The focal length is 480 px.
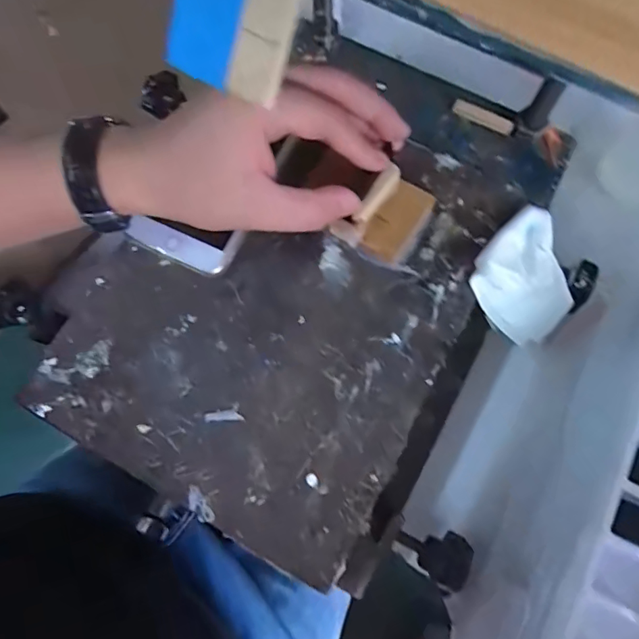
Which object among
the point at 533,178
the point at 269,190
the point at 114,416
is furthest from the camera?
the point at 533,178

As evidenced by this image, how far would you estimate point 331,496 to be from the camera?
295 millimetres

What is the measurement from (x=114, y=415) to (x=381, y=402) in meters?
0.171

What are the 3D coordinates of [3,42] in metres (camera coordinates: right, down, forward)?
(-0.399, -0.351, 0.613)

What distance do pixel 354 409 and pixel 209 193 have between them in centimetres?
15.7

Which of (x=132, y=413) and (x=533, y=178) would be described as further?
(x=533, y=178)

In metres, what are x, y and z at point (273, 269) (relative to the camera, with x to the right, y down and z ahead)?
(-0.031, -0.034, 0.331)

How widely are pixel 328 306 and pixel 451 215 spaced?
0.108 metres

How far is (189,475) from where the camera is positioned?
0.984 feet

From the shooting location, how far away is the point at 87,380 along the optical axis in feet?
1.040

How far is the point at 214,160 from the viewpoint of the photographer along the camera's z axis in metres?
0.255

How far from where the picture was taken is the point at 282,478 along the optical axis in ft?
0.981

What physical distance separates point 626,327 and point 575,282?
5.0 centimetres

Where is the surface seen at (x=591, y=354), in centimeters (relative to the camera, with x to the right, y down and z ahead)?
(20.4, 2.6, 36.0)

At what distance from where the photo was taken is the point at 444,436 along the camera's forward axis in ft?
1.249

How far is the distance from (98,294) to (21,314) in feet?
0.224

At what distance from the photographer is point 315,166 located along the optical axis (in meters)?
0.339

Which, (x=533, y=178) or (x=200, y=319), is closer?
(x=200, y=319)

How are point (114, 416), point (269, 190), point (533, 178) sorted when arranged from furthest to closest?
1. point (533, 178)
2. point (114, 416)
3. point (269, 190)

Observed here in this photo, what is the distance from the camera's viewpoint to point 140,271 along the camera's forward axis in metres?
0.334

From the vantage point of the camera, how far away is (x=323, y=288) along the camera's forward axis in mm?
328
